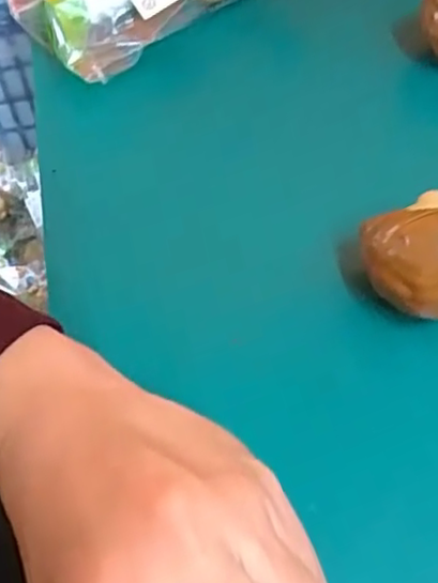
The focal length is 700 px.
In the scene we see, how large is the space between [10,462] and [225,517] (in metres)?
0.08

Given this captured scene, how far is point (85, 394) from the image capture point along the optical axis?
0.741 feet

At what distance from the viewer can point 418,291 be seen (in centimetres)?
25.6

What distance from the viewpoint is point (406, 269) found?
0.26 meters

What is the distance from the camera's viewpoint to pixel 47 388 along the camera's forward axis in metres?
0.23

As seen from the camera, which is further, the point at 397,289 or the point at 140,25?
the point at 140,25

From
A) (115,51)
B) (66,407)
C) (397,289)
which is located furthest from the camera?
(115,51)

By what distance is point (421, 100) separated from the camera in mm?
384

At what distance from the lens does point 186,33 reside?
37.0 centimetres

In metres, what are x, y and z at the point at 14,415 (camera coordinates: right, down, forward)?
(-0.065, 0.039, 0.224)

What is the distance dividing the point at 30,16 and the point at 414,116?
21.8 centimetres

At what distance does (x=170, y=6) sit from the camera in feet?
1.12

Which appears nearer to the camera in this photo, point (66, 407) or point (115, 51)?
point (66, 407)

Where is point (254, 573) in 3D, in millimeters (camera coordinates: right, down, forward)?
(9, 69, 178)

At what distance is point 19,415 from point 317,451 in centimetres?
24.9

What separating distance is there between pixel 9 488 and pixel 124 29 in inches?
8.96

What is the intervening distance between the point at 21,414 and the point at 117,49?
0.19 m

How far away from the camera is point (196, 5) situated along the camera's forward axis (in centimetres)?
36.0

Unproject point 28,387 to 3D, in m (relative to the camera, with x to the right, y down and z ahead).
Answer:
(-0.062, 0.031, 0.228)

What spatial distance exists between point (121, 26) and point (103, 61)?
31 millimetres

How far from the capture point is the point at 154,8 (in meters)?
0.34

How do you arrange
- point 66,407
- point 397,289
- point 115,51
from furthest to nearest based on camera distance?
point 115,51, point 397,289, point 66,407
